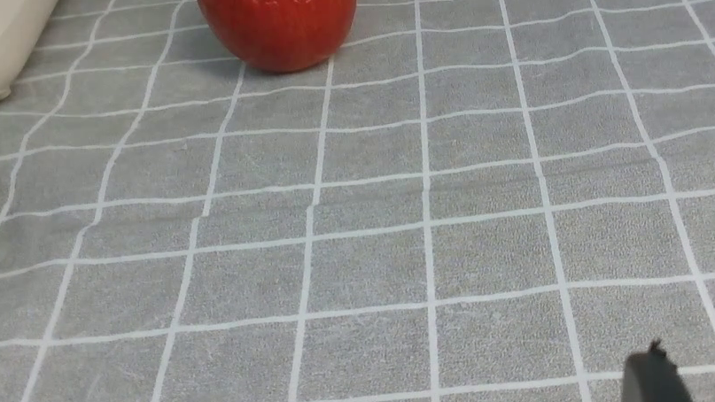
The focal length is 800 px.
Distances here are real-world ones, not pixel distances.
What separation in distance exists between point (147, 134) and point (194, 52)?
7.9cm

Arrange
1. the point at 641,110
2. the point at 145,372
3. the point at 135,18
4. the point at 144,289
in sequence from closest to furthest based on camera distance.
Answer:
the point at 145,372 < the point at 144,289 < the point at 641,110 < the point at 135,18

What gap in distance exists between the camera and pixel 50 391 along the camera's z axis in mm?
295

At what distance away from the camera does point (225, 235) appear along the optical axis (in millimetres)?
343

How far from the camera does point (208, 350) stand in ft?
0.97

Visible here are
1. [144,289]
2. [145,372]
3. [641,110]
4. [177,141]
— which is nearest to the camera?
[145,372]

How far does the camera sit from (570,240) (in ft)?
1.00

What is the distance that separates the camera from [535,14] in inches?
17.26

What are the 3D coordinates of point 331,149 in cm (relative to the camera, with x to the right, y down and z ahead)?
(-1.2, -2.4, 37.7)

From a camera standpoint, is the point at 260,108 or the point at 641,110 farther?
the point at 260,108

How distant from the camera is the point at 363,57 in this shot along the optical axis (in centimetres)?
43.6

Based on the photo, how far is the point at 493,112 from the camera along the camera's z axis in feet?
1.24

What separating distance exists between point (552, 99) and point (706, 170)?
8.4 centimetres

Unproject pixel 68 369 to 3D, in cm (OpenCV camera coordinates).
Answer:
(-10.4, 6.2, 30.2)

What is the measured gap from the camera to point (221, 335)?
301mm

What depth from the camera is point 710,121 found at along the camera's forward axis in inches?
13.52

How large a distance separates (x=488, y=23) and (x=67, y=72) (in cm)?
23.9

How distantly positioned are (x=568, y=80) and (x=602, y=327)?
15.6 centimetres

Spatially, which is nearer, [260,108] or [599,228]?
[599,228]

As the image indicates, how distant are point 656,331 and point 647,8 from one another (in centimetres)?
22.4

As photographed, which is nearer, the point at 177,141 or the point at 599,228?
the point at 599,228

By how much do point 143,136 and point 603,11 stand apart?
25.0 cm

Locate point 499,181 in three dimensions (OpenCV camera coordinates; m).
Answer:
(0.060, -0.009, 0.338)
